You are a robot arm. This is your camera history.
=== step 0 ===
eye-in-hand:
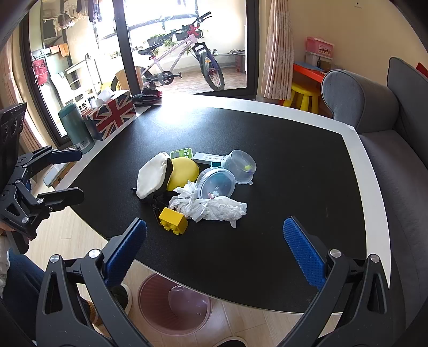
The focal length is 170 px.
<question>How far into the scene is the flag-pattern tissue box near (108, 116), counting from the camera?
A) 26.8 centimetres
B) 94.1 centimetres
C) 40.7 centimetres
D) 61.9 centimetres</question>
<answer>C) 40.7 centimetres</answer>
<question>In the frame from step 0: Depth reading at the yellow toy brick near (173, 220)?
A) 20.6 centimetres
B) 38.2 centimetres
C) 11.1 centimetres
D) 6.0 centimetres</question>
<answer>A) 20.6 centimetres</answer>
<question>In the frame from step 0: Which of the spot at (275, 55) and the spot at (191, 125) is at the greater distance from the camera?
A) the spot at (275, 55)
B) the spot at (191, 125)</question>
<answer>A) the spot at (275, 55)</answer>
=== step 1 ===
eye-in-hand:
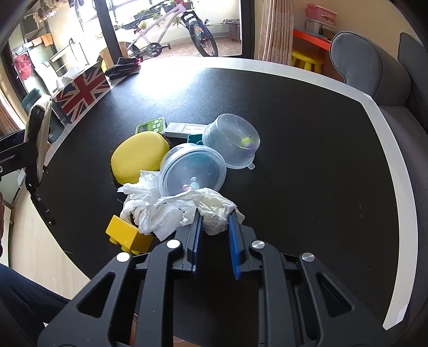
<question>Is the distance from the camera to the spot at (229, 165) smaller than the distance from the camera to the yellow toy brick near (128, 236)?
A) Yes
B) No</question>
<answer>B) No</answer>
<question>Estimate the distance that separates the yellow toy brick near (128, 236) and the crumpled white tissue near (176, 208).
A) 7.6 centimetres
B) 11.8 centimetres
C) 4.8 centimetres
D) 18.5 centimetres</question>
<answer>C) 4.8 centimetres</answer>
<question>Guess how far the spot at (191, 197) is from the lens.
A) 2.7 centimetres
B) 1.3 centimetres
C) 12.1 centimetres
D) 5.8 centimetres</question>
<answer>C) 12.1 centimetres</answer>
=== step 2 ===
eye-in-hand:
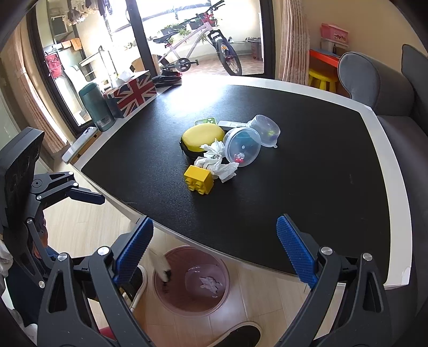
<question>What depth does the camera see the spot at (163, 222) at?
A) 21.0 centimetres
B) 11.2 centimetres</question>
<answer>A) 21.0 centimetres</answer>
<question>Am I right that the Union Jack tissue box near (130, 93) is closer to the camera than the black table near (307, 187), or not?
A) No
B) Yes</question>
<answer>A) No</answer>
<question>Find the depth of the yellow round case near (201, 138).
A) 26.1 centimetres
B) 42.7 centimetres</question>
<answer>A) 26.1 centimetres</answer>
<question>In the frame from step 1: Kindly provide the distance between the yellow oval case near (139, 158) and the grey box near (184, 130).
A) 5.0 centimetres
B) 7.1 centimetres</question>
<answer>B) 7.1 centimetres</answer>
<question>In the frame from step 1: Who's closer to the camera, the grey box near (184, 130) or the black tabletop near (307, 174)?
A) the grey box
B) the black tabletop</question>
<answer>B) the black tabletop</answer>
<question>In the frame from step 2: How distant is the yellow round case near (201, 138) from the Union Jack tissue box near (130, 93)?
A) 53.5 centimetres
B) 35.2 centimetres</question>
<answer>B) 35.2 centimetres</answer>
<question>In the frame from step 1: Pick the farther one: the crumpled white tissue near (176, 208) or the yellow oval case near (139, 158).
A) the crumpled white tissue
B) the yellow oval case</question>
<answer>B) the yellow oval case</answer>
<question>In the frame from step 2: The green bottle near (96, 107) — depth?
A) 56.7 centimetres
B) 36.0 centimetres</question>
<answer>B) 36.0 centimetres</answer>
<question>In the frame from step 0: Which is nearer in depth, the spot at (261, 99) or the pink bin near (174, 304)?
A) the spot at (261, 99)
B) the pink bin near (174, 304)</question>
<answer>B) the pink bin near (174, 304)</answer>
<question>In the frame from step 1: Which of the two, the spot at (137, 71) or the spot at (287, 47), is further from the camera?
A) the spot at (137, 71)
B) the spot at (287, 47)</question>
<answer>B) the spot at (287, 47)</answer>
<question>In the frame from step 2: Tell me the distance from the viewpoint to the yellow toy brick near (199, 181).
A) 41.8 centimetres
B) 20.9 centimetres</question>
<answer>B) 20.9 centimetres</answer>
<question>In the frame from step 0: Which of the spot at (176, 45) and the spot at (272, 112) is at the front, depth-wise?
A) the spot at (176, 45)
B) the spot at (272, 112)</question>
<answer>B) the spot at (272, 112)</answer>
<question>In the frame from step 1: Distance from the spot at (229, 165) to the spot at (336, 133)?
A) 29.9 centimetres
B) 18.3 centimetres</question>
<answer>B) 18.3 centimetres</answer>
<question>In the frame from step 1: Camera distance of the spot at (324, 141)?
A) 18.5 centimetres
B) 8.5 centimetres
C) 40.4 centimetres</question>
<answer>A) 18.5 centimetres</answer>
